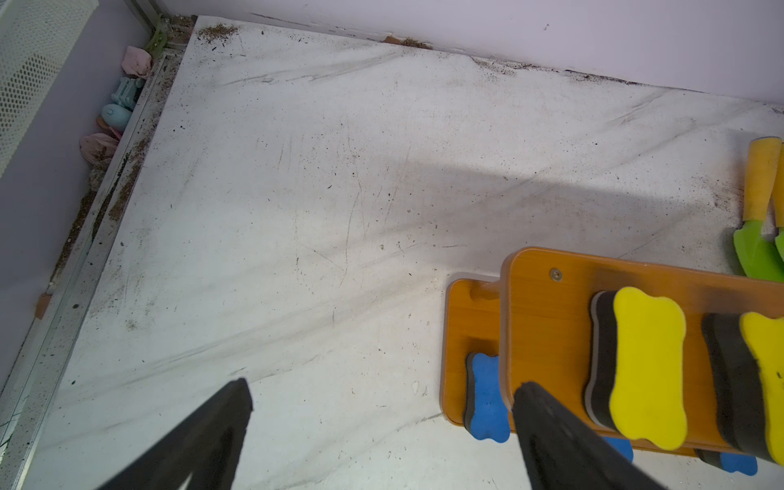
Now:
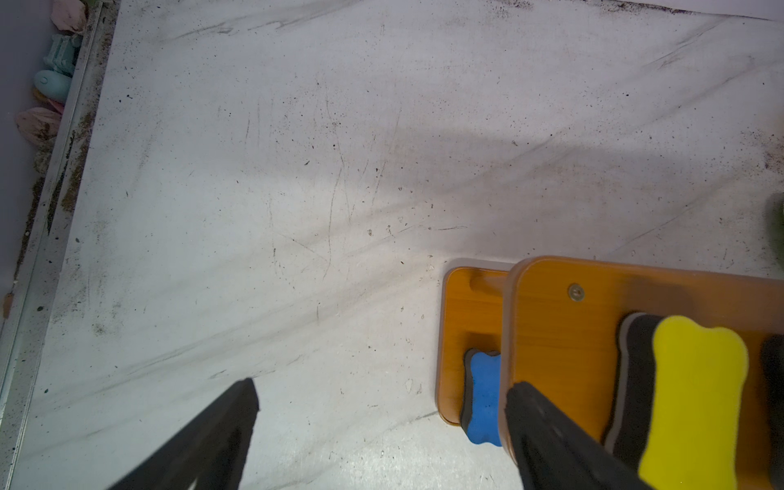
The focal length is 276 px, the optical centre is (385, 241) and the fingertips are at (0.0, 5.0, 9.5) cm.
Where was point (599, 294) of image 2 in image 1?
[574, 276]
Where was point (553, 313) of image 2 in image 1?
[539, 290]
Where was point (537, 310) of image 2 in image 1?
[527, 287]
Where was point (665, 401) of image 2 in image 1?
[626, 350]
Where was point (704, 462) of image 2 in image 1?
[659, 399]
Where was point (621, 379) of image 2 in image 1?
[594, 342]
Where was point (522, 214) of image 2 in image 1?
[513, 236]
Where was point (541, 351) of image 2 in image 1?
[531, 319]
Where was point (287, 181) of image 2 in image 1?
[312, 201]
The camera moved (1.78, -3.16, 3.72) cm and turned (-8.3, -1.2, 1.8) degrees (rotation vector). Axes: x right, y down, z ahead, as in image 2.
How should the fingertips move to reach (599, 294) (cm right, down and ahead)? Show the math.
Match in image 1: (574, 276)
Lens distortion: small
Corrected for the turn = (574, 276) rotated by (8.3, 1.2, -1.8) degrees = (582, 230)
Disparity in y = 230 − 294 = -64 px
Pixels from centre = 230 − 241 = -11 px
Depth = (focal length × move down − pixels from centre × move ahead) / disparity = (276 × (-3.16) − (-11) × 3.72) / (-64) = (-872.16 − (-40.92)) / (-64) = -831.24 / (-64) = 13.0 cm
Right of the camera ≈ 10.1 cm
Down from the camera ≈ 2.3 cm
From the fingertips = (right, down, depth) − fingertips = (10.1, 2.3, 13.0) − (0.0, 5.0, 9.5) = (10.1, -2.7, 3.5) cm
Would closing now pinch that exact spot? no
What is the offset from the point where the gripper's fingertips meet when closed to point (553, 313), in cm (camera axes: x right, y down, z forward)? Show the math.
Match in image 1: (539, 290)
Lens distortion: small
Corrected for the turn = (539, 290) rotated by (8.3, 1.2, -1.8) degrees = (545, 245)
Disparity in y = 245 − 313 = -68 px
Pixels from centre = 245 − 241 = 4 px
Depth = (focal length × move down − pixels from centre × move ahead) / disparity = (276 × (-3.16) − 4 × 3.72) / (-68) = (-872.16 − 14.88) / (-68) = -887.04 / (-68) = 13.0 cm
Right of the camera ≈ 7.9 cm
Down from the camera ≈ 3.2 cm
From the fingertips = (right, down, depth) − fingertips = (7.9, 3.2, 13.0) − (0.0, 5.0, 9.5) = (7.9, -1.8, 3.5) cm
Would closing now pinch that exact spot? no
